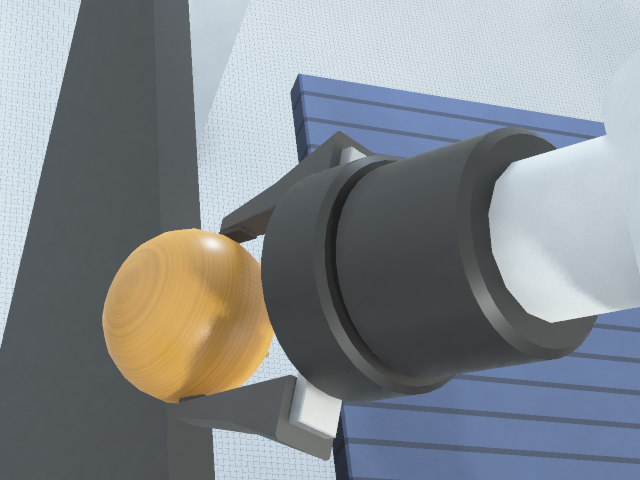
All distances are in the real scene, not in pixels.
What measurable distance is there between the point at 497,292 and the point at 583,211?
3.8 cm

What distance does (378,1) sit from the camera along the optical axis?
2.49 meters

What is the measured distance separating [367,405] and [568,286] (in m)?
0.59

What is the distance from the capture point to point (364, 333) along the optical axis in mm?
416

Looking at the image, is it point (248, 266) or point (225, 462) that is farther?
point (225, 462)

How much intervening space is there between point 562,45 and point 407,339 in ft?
7.44

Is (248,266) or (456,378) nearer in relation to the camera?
(248,266)

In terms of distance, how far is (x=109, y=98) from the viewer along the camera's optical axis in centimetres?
84.3

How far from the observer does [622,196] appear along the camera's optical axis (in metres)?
0.35

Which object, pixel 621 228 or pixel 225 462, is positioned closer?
pixel 621 228

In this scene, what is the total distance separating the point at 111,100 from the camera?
0.83 m

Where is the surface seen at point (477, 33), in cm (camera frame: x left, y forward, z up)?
(-30.7, 252.5, 40.2)

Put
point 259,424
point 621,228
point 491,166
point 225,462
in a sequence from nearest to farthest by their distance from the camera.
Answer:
point 621,228, point 491,166, point 259,424, point 225,462

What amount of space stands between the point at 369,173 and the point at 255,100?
1799mm

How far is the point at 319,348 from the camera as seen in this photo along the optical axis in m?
0.42

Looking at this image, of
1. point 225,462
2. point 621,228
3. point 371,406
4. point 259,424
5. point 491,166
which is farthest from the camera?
point 225,462

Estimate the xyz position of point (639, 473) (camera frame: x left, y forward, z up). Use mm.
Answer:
(-244, 990, -178)

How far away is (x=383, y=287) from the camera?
403 millimetres

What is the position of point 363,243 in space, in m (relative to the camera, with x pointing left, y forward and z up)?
(-0.014, 0.409, -0.001)

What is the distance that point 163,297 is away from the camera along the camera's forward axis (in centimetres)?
49.0

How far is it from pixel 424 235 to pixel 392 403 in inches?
22.88

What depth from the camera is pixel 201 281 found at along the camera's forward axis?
49.2 centimetres

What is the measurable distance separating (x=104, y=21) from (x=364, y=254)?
0.56 metres
